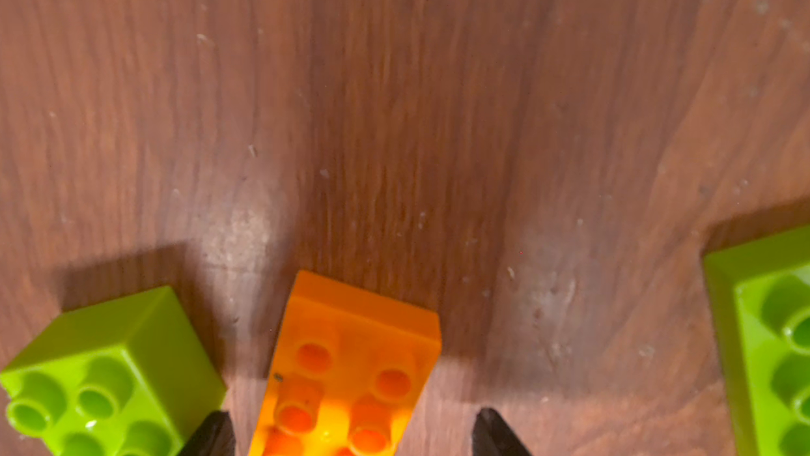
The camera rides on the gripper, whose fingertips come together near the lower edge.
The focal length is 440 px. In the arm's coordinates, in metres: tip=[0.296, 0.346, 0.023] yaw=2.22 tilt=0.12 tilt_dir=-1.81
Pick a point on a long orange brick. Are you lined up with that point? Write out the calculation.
Long orange brick: at (340, 413)
Spot straight below the gripper: (360, 438)
Offset right in the image ≈ -0.005 m
Offset up in the image ≈ 0.007 m
Image right, in the arm's axes = (cos(yaw), sin(yaw)) = (cos(2.22), sin(2.22)) = (-0.605, 0.797)
Image up, in the arm's axes = (-sin(yaw), cos(yaw)) = (-0.797, -0.605)
Move = offset right · image right + offset up · image up = -0.005 · (-0.605, 0.797) + 0.007 · (-0.797, -0.605) = (-0.003, -0.008) m
Goal = tip + move = (0.296, 0.346) + (-0.003, -0.008) = (0.293, 0.338) m
Distance to move = √((-0.003)² + (-0.008)²) = 0.009 m
Lined up (within 0.02 m)? 0.009 < 0.02, so yes
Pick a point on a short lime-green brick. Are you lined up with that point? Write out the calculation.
Short lime-green brick: at (111, 391)
Spot straight below the gripper: (360, 438)
Offset right in the image ≈ -0.046 m
Offset up in the image ≈ 0.017 m
Image right, in the arm's axes = (cos(yaw), sin(yaw)) = (cos(2.22), sin(2.22)) = (-0.605, 0.797)
Image up, in the arm's axes = (-sin(yaw), cos(yaw)) = (-0.797, -0.605)
Move = offset right · image right + offset up · image up = -0.046 · (-0.605, 0.797) + 0.017 · (-0.797, -0.605) = (0.014, -0.047) m
Goal = tip + move = (0.296, 0.346) + (0.014, -0.047) = (0.310, 0.299) m
Distance to move = √(0.014² + (-0.047)²) = 0.049 m
Lined up (within 0.02 m)? 0.049 ≥ 0.02, so no
